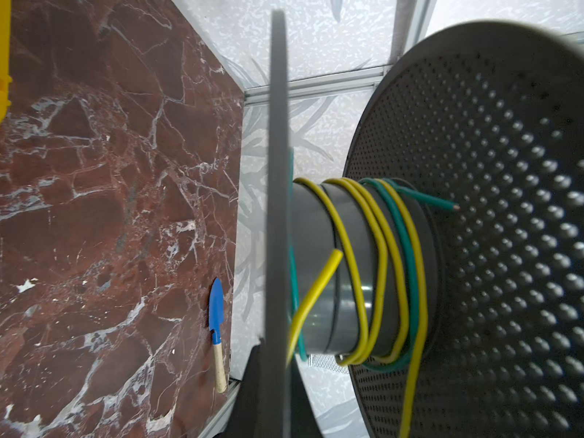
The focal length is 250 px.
- Please report the distance between the lens and the spot at pixel (111, 251). Answer in cm. Number only.
= 28.5
- Please tell me the depth of the spot at pixel (107, 251) as seen from the camera. Answer in cm. Number only.
= 28.0
- Can you measure the spot at pixel (33, 42) to the spot at pixel (448, 39) (cm)? Number only.
= 32.9
- Tell me how far it is between the spot at pixel (111, 251) and the spot at pixel (154, 251). Answer in cm. Number only.
= 6.8
- Depth estimate for the spot at pixel (448, 39), please. Answer in cm. Number only.
= 9.2
- Which has the larger depth value, the spot at pixel (39, 392) or the spot at pixel (303, 68)?
= spot at pixel (303, 68)
- Estimate depth: the spot at pixel (33, 42). Answer in cm. Number only.
= 20.7
- is the spot at pixel (154, 251) further away than 20 cm from cam
= Yes
